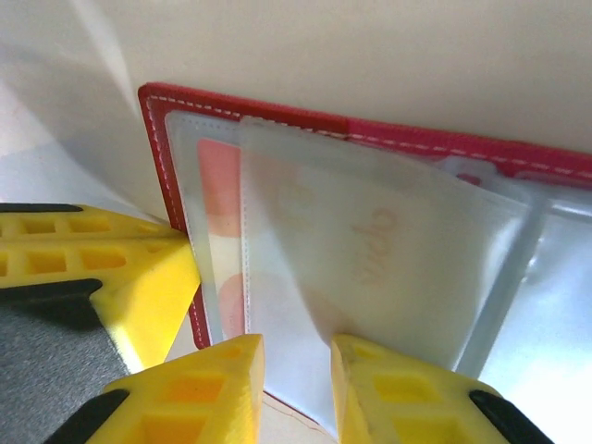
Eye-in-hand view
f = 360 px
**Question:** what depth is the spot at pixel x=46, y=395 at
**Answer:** In this image, the depth of the spot at pixel x=46, y=395 is roughly 7.9 cm.

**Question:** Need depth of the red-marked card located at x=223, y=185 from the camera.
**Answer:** Seen from the camera, the red-marked card located at x=223, y=185 lies at a depth of 9.1 cm.

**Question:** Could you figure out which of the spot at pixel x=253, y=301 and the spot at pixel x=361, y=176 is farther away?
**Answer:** Of the spot at pixel x=253, y=301 and the spot at pixel x=361, y=176, the more remote from the camera is the spot at pixel x=253, y=301.

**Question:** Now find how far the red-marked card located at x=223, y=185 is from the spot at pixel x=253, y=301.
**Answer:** A string stretched from the spot at pixel x=253, y=301 to the red-marked card located at x=223, y=185 would measure 3.5 cm.

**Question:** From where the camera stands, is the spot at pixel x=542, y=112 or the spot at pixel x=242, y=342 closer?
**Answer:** Comparing the spot at pixel x=542, y=112 with the spot at pixel x=242, y=342, the nearer to the camera is the spot at pixel x=542, y=112.

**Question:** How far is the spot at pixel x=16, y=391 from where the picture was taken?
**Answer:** In camera coordinates, the spot at pixel x=16, y=391 has a depth of 7.4 cm.

